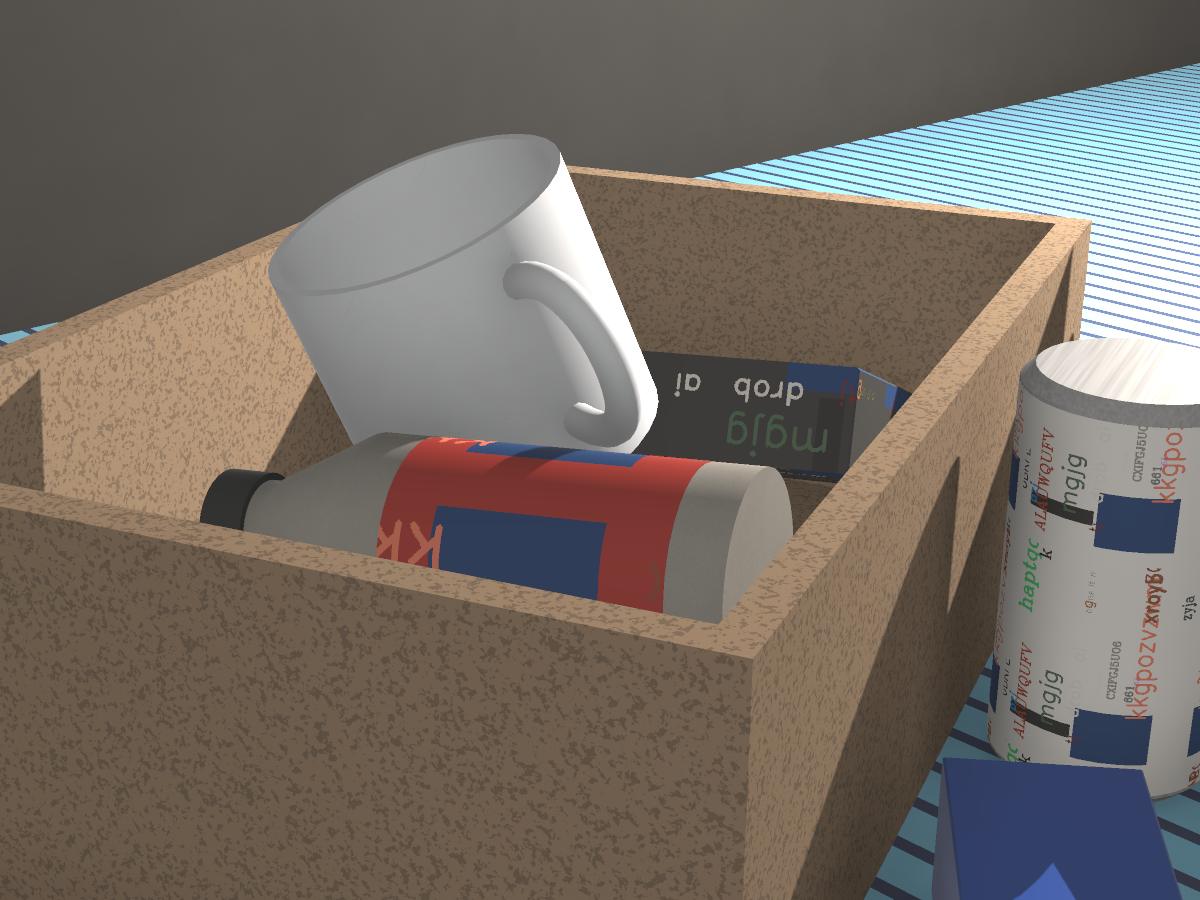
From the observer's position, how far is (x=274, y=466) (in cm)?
66.1

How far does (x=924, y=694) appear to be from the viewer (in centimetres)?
52.6

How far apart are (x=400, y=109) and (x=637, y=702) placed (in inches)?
29.89

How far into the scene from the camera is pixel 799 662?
393mm

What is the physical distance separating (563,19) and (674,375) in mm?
572

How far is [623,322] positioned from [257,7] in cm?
52.5

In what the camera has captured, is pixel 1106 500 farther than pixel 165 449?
No

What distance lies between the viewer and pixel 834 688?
42.5 centimetres

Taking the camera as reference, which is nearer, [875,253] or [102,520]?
[102,520]

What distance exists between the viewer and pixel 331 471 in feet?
1.617

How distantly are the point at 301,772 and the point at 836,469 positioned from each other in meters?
0.252

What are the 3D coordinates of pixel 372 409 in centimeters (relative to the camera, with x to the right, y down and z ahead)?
(-6.4, -1.1, 52.3)

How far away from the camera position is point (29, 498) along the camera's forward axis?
43.1 centimetres

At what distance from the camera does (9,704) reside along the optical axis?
44.7 cm

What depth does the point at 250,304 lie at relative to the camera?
24.84 inches

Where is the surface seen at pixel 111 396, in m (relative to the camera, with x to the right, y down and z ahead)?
(-0.149, -0.016, 0.568)
